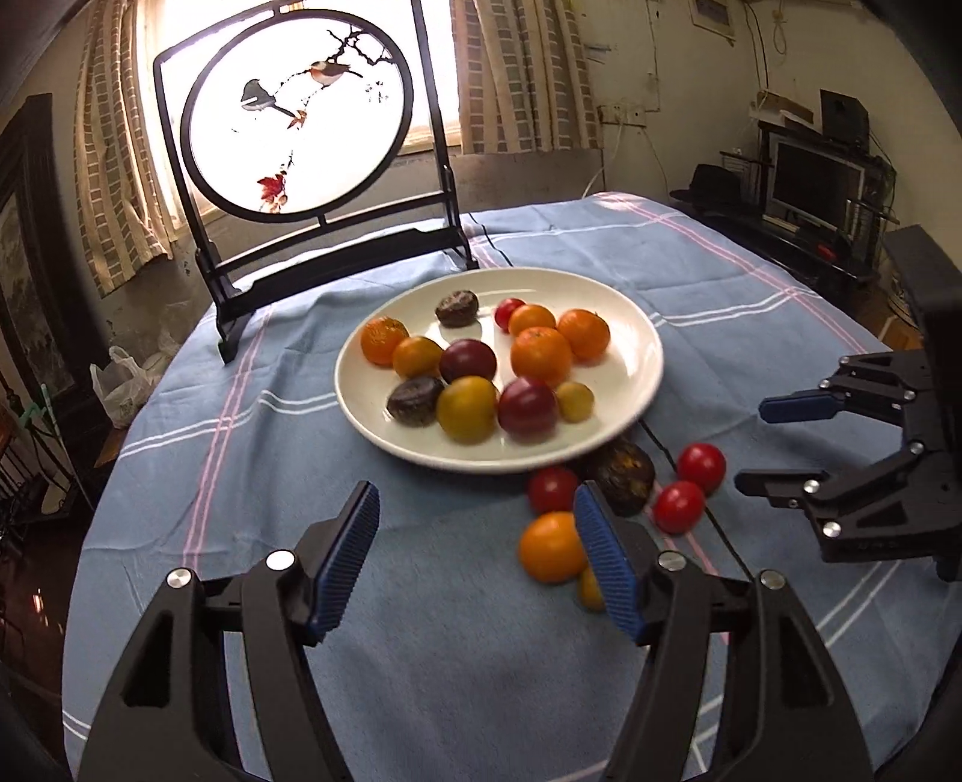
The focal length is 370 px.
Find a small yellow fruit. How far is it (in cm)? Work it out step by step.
Location: (576, 400)
Edges: (571, 381), (580, 422)
Apparent span = √((580 − 571)² + (422 − 381)²) = 42 px
Physical span ≈ 2.7 cm
Distance from the camera = focal length × physical span / apparent span = 370 × 2.7 / 42 = 23.8 cm
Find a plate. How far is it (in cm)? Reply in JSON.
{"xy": [626, 378], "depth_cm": 26.4}
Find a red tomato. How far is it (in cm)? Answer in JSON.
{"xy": [679, 506], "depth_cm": 16.6}
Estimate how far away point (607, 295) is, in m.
0.320
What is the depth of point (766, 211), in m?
1.052
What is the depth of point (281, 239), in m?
0.404
